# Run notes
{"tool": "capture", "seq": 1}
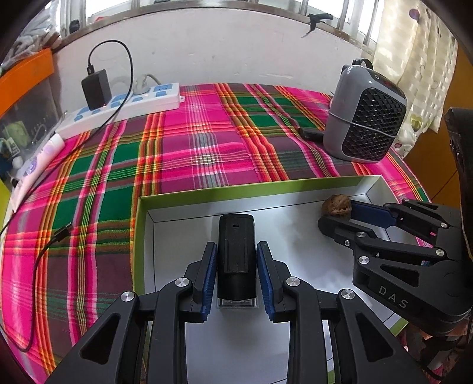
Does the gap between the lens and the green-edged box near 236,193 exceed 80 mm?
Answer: yes
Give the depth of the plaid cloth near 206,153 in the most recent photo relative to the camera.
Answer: 193 mm
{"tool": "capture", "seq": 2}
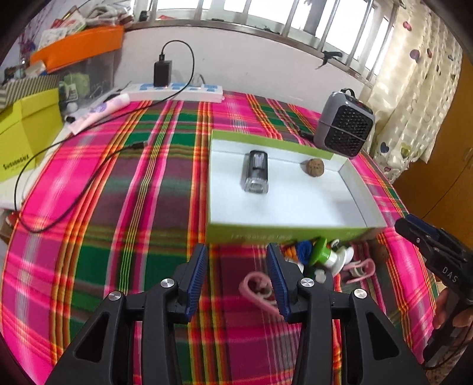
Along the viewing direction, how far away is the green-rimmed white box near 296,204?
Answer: 220 mm
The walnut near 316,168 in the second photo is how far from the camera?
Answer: 249 mm
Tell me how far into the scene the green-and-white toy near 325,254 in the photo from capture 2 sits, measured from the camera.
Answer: 154 mm
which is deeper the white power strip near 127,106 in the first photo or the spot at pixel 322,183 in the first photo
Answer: the white power strip near 127,106 in the first photo
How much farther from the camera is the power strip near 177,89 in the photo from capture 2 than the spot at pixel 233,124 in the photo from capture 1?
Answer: 107 mm
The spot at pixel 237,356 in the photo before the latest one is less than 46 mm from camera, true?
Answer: no
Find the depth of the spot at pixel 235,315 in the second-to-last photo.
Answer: 106 mm
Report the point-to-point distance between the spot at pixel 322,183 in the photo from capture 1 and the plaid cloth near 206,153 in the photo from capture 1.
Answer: 123 mm
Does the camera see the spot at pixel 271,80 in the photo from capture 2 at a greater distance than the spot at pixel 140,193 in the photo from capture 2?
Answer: yes
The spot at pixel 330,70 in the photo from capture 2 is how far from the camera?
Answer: 464 mm
